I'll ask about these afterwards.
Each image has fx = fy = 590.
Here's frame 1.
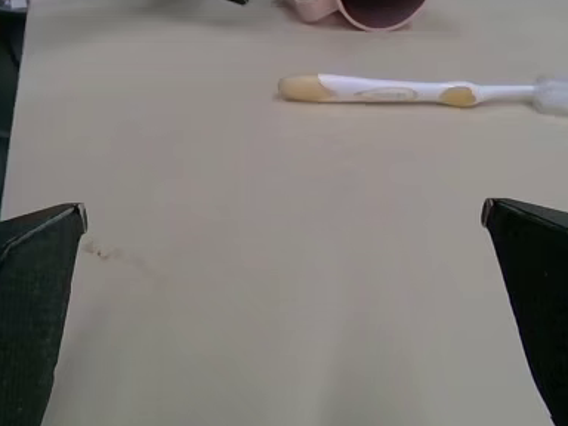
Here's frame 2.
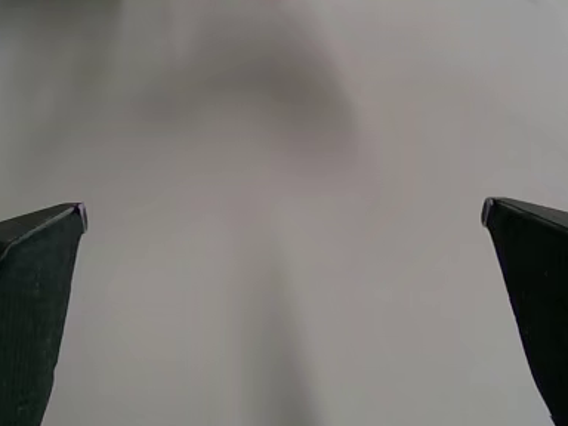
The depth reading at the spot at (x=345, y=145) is 24.0 cm.
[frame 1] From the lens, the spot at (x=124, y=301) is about 19.6 cm away.
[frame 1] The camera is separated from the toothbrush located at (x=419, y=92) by 32.4 cm.
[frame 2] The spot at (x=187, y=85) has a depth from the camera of 25.8 cm.
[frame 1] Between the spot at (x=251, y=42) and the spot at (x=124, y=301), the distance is 25.1 cm.
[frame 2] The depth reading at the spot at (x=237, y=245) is 19.9 cm.
